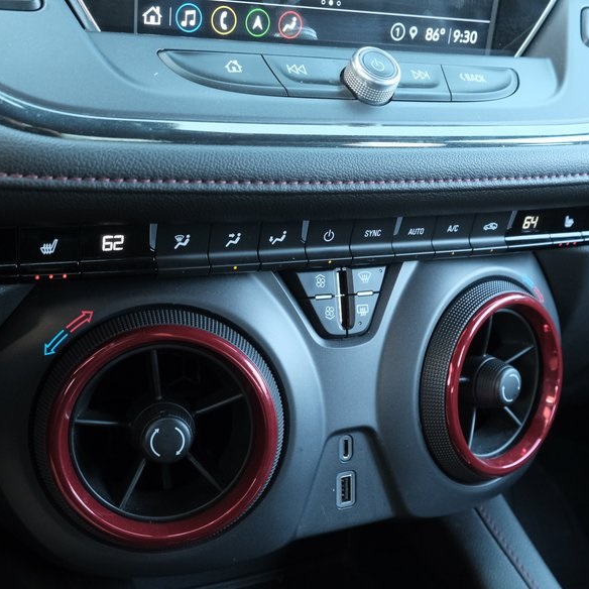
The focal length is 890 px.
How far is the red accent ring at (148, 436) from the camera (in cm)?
37.1
